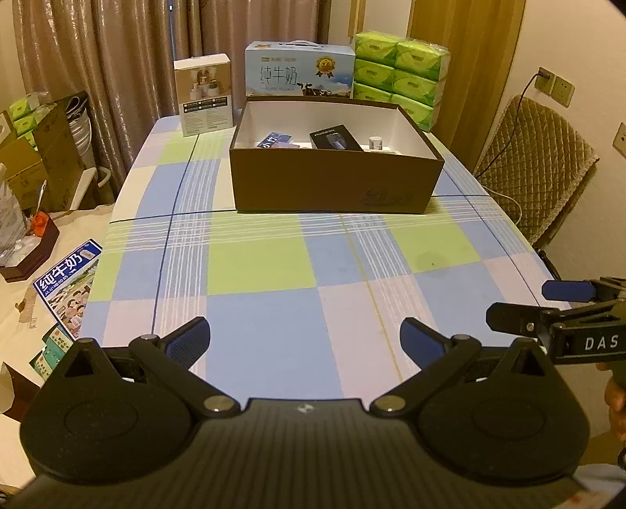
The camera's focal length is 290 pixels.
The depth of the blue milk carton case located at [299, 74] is 57.7 cm.
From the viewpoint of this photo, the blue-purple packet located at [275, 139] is 54.6 cm away.
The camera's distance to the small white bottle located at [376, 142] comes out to 53.2 cm.
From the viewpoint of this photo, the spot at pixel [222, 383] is 26.8 cm away.
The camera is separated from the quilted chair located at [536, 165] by 67.5 cm.
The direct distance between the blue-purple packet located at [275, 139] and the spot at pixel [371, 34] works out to 42.4 cm.
